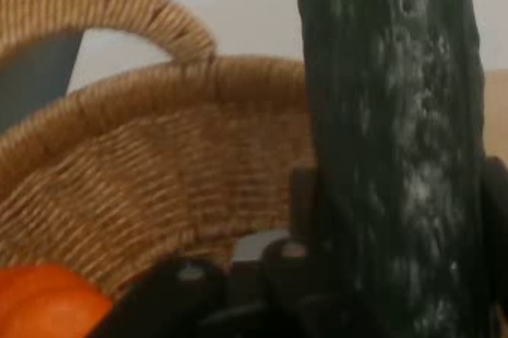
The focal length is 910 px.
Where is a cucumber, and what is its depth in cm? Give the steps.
Location: (391, 38)
Edges: (306, 73), (478, 56)
Apparent size = √((478 - 306)² + (73 - 56)²) = 173 px
Physical size ≈ 3.2 cm
Distance from the camera = focal length · physical size / apparent size = 910 · 3.2 / 173 = 16.8 cm
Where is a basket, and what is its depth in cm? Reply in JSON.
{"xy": [167, 158], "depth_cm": 35.1}
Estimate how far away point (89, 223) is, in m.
0.352
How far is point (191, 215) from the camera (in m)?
0.360
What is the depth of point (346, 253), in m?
0.161
